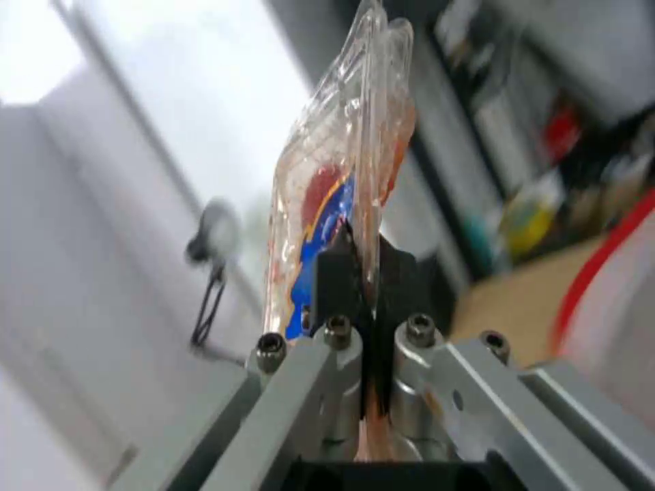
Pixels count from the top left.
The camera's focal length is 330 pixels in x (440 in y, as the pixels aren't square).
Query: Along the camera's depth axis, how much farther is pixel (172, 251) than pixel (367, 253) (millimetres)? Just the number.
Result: 1022
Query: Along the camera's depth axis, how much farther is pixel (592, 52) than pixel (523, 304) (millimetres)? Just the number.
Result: 1637
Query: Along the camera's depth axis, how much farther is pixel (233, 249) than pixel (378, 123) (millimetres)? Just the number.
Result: 753
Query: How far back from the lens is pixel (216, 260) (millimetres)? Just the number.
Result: 833
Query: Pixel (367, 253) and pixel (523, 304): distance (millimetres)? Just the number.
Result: 604
